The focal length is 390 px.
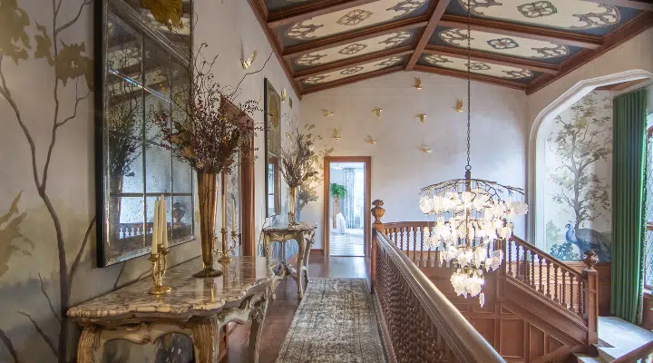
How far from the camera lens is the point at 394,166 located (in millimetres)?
9586

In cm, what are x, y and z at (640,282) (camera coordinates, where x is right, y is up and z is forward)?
(538, -173, 667)

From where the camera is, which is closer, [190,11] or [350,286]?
[190,11]

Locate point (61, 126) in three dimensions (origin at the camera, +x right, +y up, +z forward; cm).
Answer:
(-107, 22, 157)

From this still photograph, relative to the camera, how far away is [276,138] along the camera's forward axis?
6621mm

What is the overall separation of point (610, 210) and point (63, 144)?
954 cm

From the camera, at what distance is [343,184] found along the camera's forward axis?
16.4 metres

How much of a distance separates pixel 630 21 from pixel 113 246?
6898 mm

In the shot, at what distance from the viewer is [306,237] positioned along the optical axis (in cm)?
523

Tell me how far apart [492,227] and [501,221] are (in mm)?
217

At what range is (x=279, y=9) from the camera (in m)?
5.27

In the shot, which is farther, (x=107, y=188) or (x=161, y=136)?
(x=161, y=136)

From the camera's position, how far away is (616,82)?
6.23 m

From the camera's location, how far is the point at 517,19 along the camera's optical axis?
19.8 ft

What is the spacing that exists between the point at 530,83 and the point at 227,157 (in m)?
8.93

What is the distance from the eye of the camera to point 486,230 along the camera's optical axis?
522 cm

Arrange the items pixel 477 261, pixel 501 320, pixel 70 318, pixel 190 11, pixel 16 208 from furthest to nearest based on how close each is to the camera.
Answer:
pixel 501 320 > pixel 477 261 > pixel 190 11 > pixel 70 318 > pixel 16 208

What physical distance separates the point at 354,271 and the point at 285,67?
13.4 feet

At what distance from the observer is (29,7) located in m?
1.40

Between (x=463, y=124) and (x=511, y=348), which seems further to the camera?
(x=463, y=124)

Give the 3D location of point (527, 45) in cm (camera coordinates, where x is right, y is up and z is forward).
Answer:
(362, 244, 702)

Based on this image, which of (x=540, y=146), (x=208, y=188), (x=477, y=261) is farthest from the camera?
(x=540, y=146)

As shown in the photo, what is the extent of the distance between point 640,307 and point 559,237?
2.14m
